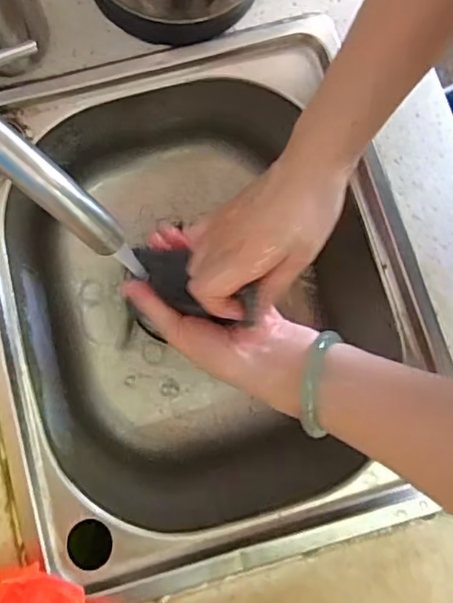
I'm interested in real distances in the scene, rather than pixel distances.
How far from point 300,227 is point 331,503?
0.20 m

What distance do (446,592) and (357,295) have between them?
0.23 metres

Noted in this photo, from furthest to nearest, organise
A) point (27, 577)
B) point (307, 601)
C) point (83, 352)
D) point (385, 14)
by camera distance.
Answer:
point (83, 352) → point (307, 601) → point (27, 577) → point (385, 14)

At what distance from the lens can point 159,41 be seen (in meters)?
0.42

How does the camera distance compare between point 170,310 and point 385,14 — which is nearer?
point 385,14

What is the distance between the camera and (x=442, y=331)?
468 mm

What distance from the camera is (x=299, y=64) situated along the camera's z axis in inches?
17.54

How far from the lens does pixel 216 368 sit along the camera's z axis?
0.42 meters

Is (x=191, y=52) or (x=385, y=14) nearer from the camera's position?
(x=385, y=14)

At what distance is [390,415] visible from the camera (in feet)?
1.21

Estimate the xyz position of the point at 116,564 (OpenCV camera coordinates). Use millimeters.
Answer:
(-78, 167, 431)

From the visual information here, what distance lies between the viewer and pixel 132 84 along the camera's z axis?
424 mm

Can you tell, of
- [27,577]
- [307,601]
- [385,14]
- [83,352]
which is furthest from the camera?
[83,352]

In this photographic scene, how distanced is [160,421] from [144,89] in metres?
0.32

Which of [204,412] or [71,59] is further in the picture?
[204,412]

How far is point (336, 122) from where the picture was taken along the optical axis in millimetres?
358

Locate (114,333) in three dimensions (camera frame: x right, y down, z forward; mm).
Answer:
(-117, 25, 597)

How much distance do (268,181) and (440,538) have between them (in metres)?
0.27

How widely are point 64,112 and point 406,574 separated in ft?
1.34

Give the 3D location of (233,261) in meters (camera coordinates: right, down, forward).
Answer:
(0.003, -0.031, 0.371)

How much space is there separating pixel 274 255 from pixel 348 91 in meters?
0.11

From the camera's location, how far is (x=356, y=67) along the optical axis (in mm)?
353

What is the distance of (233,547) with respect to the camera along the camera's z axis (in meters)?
0.44
